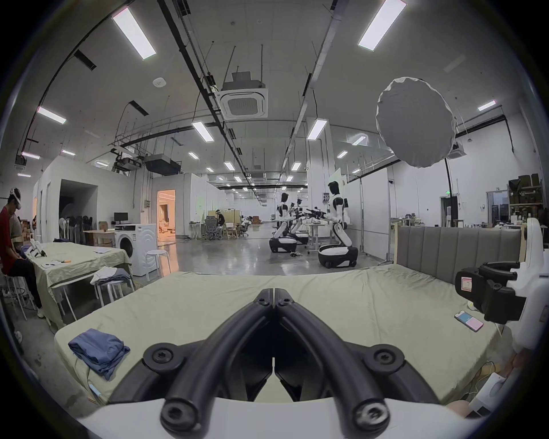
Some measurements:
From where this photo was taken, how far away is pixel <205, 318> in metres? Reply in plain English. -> Around 0.58 metres.
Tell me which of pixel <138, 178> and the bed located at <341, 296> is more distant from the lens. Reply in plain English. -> That's pixel <138, 178>.
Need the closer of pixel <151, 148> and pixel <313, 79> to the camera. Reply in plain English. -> Pixel <313, 79>, I think.
